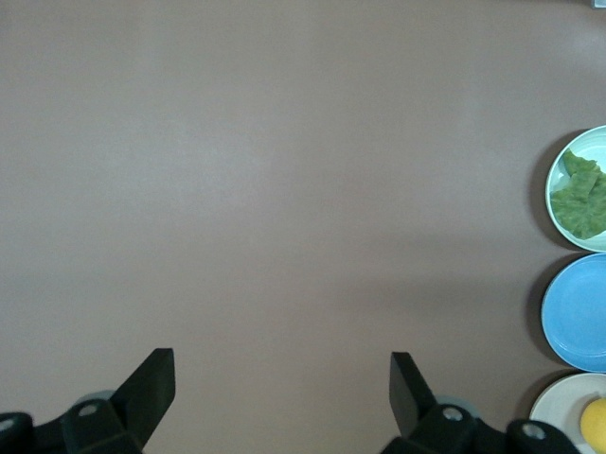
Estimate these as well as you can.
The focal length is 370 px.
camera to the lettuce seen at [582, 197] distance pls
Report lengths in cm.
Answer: About 57.7 cm
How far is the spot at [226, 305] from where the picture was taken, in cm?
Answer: About 61.4 cm
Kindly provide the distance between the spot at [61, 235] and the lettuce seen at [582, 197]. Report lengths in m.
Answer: About 0.851 m
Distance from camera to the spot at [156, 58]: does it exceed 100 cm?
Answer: No
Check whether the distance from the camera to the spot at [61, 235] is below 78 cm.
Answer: Yes
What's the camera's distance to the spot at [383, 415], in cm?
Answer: About 62.6 cm
